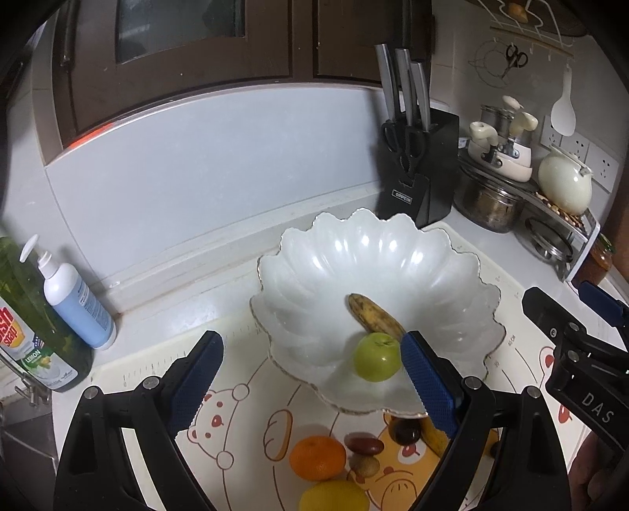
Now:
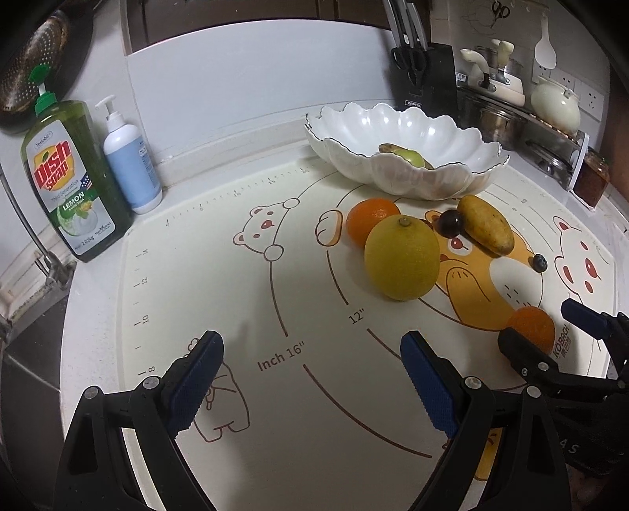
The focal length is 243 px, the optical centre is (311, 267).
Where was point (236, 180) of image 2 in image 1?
[186, 330]
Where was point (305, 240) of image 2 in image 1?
[253, 450]
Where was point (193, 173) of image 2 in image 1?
[144, 301]
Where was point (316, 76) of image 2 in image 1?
[281, 169]
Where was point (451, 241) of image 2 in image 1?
[403, 448]
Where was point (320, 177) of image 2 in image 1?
hidden
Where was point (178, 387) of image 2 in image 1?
on the gripper
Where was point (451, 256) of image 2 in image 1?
[398, 466]
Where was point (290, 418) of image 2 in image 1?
out of view
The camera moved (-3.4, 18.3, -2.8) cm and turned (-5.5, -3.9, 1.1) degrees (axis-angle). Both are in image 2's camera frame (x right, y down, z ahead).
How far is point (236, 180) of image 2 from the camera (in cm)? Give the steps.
Match in image 1: (186, 330)
Lens distortion: too large to triangulate
Depth ≈ 32.1 cm
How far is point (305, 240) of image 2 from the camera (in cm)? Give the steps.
Match in image 1: (253, 450)
Lens distortion: too large to triangulate
Depth ≈ 22.3 cm
